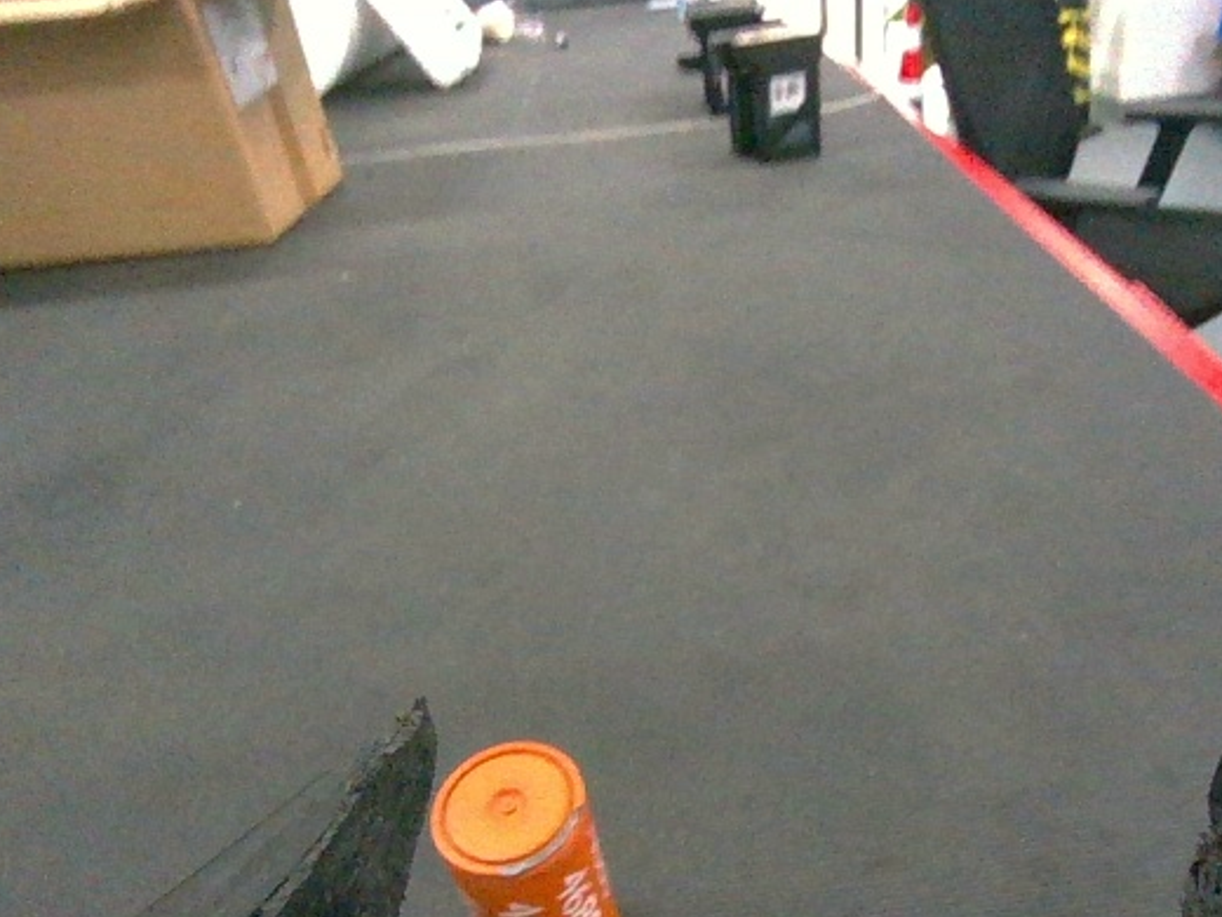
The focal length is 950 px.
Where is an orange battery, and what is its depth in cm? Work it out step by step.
Position in the image: (513, 821)
Endpoints: (469, 903), (596, 842)
Size in the image = sqrt((596 - 469)^2 + (903 - 842)^2) = 141 px
True size ≈ 4.0 cm
Distance from the camera = focal length * true size / size in the image = 950 * 4.0 / 141 = 27.0 cm
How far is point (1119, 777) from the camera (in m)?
0.365
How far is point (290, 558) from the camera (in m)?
0.537
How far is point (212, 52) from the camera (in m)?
0.927
